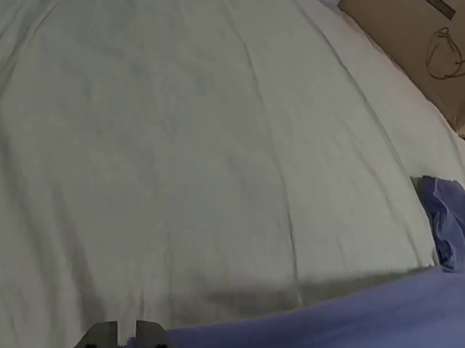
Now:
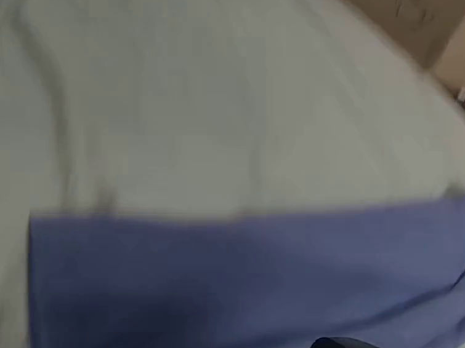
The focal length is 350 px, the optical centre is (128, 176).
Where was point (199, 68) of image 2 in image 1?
[236, 193]
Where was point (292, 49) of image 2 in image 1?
[335, 134]
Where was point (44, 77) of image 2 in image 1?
[32, 232]
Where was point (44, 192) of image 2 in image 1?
out of view
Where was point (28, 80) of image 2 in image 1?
[10, 238]
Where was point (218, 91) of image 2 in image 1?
[261, 232]
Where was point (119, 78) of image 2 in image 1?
[135, 227]
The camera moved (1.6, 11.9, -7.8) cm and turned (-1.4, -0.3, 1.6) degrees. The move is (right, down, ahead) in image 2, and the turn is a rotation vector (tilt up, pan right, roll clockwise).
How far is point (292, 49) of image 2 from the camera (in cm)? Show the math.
Same point in image 1: (335, 134)
Lens distortion: too large to triangulate
Depth ~ 45.8 cm
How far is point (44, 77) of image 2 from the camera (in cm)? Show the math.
Same point in image 1: (32, 232)
Lens distortion: small
Corrected for the turn = (32, 232) rotated by (1.4, 0.3, -1.6) degrees = (36, 226)
Parallax in y = 226 - 77 = 149 px
Pixels from centre = 226 - 176 = 50 px
Depth = (focal length * move down - pixels from centre * move ahead) / parallax = (350 * 11.9 - 50 * (-7.8)) / 149 = (4165 - (-390)) / 149 = 4555 / 149 = 30.6 cm
